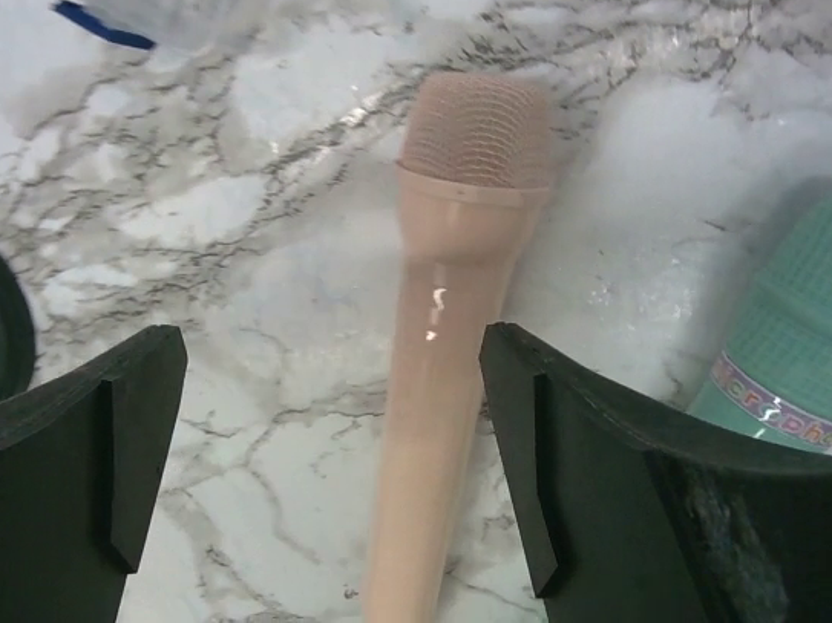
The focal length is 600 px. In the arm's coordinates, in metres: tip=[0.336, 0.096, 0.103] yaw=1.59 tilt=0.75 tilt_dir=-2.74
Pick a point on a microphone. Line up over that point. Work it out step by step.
Microphone: pixel (472, 167)
Spot straight below the gripper: (394, 287)
Gap right in the picture ≈ 0.028 m
Gap up in the picture ≈ 0.040 m
Picture right, in the arm's axes = (cos(yaw), sin(yaw)) = (cos(1.59), sin(1.59)) = (-0.019, 1.000)
Picture up, in the arm's axes = (-sin(yaw), cos(yaw)) = (-1.000, -0.019)
Move = gap right × picture right + gap up × picture up = 0.028 × (-0.019, 1.000) + 0.040 × (-1.000, -0.019) = (-0.041, 0.027) m
Goal = tip + move = (0.336, 0.096) + (-0.041, 0.027) = (0.295, 0.123) m
Distance to move = √((-0.041)² + 0.027²) = 0.049 m
Lined up before the move (within 0.02 m)? 0.049 ≥ 0.02, so no
